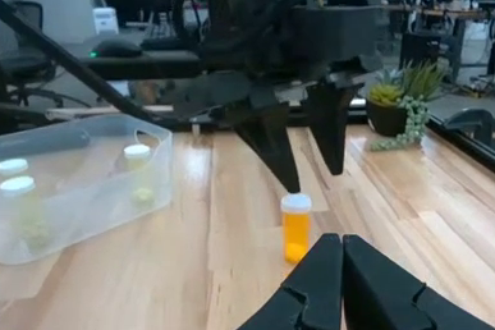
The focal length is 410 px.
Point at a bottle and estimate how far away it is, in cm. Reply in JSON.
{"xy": [138, 151], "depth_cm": 45.3}
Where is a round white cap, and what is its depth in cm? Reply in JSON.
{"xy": [296, 204], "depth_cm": 36.0}
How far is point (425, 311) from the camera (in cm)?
6.5
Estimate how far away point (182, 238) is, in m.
0.415
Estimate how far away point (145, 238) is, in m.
0.414
